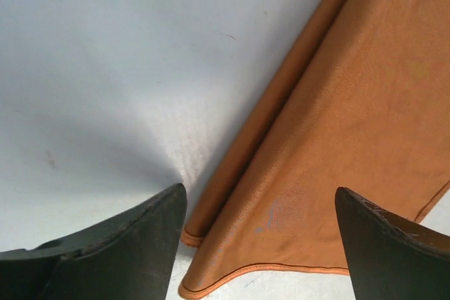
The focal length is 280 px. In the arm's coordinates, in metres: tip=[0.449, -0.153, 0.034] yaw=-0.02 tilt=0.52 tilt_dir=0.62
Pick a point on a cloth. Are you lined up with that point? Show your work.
Cloth: pixel (413, 85)
Where the gripper would land: (248, 177)
Offset right in the image ≈ 0.119 m
Offset up in the image ≈ 0.035 m
Image right, in the arm's axes = (cos(yaw), sin(yaw)) = (cos(-0.02), sin(-0.02)) = (1.000, -0.020)
Image up, in the arm's axes = (-sin(yaw), cos(yaw)) = (0.020, 1.000)
Move = offset right * image right + offset up * image up = 0.119 * (1.000, -0.020) + 0.035 * (0.020, 1.000) = (0.120, 0.033) m
New position = tip + move = (0.449, -0.153) + (0.120, 0.033) = (0.569, -0.120) m
Distance to move = sqrt(0.120^2 + 0.033^2) = 0.124 m
Lined up (within 0.02 m)? 0.124 >= 0.02, so no
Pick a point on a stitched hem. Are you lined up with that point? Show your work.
Stitched hem: pixel (191, 295)
Where the gripper would land: (248, 177)
Offset right in the image ≈ -0.045 m
Offset up in the image ≈ -0.081 m
Image right, in the arm's axes = (cos(yaw), sin(yaw)) = (cos(-0.02), sin(-0.02)) = (1.000, -0.020)
Image up, in the arm's axes = (-sin(yaw), cos(yaw)) = (0.020, 1.000)
Move = offset right * image right + offset up * image up = -0.045 * (1.000, -0.020) + (-0.081) * (0.020, 1.000) = (-0.047, -0.080) m
New position = tip + move = (0.449, -0.153) + (-0.047, -0.080) = (0.402, -0.233) m
Distance to move = sqrt((-0.047)^2 + (-0.080)^2) = 0.093 m
Lined up (within 0.02 m)? 0.093 >= 0.02, so no
